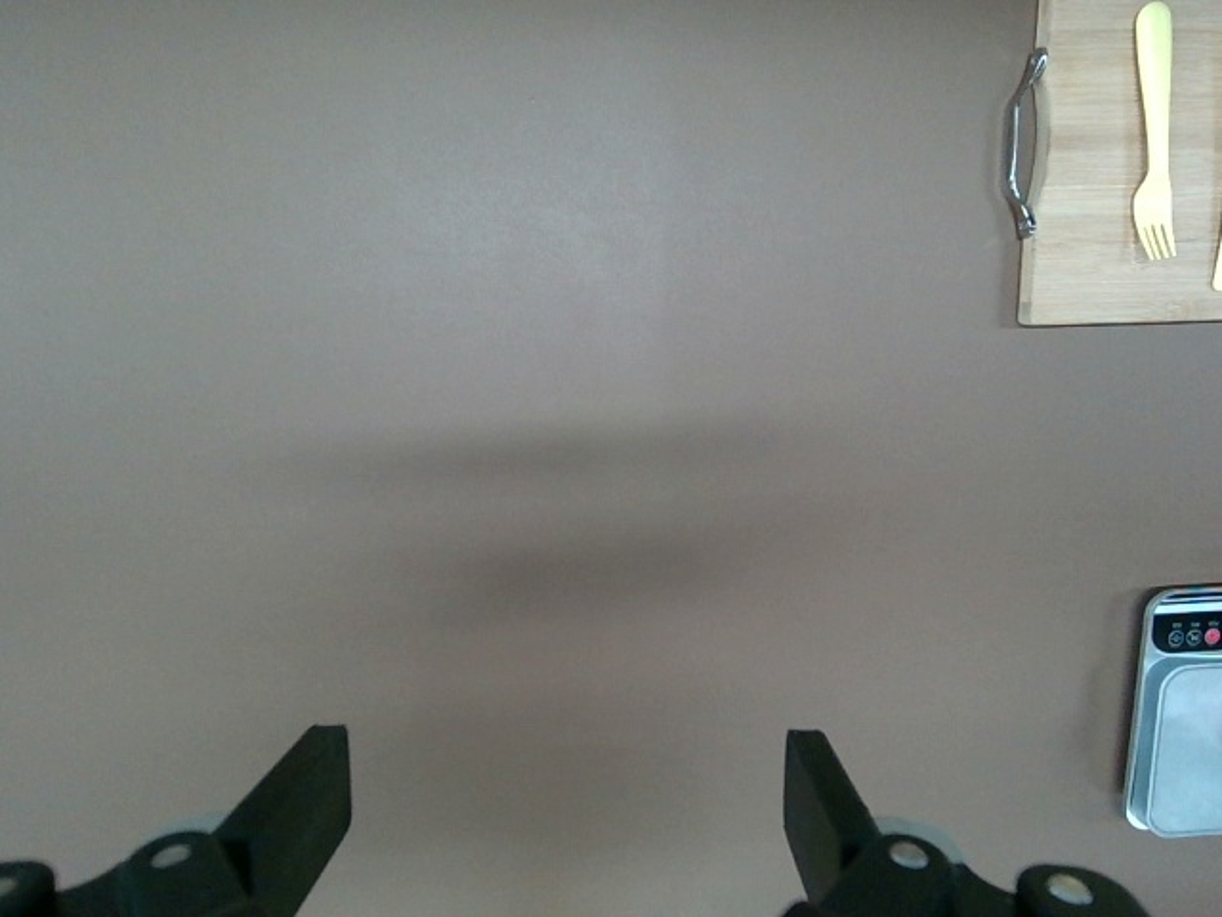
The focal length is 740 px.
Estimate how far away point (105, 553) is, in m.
0.50
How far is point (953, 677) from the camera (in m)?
0.57
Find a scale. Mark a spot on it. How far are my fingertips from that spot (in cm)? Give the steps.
Where the fingertips would meet: at (570, 746), depth ≈ 16.4 cm
Scale: at (1173, 782), depth ≈ 56.4 cm
Ahead = object depth - fingertip depth = 56.4 - 16.4 = 40.0 cm
Right of the fingertips ≈ 43.7 cm
Down from the fingertips ≈ 18.0 cm
Straight-line distance = √(ahead² + right² + down²) = √(40.0² + 43.7² + 18.0²) = 61.9 cm
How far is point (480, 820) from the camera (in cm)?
56.4
